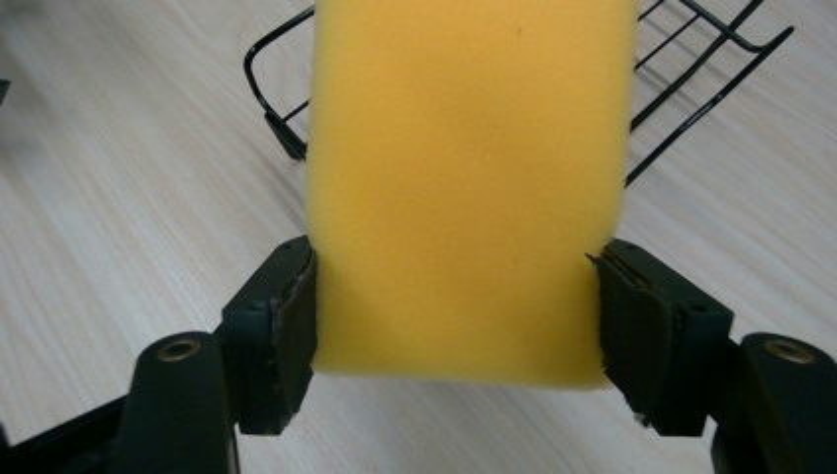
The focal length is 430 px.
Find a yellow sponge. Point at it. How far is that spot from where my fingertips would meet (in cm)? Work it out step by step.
Where the fingertips would meet: pixel (451, 261), depth ≈ 11.2 cm
Yellow sponge: pixel (472, 93), depth ≈ 9.0 cm
Ahead = object depth − fingertip depth = 9.0 − 11.2 = -2.2 cm
Right of the fingertips ≈ 0.3 cm
Down from the fingertips ≈ -3.6 cm
Total distance = √(ahead² + right² + down²) = √((-2.2)² + 0.3² + (-3.6)²) = 4.2 cm
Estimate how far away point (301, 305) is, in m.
0.082
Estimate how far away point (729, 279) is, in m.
0.205
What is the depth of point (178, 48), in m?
0.253
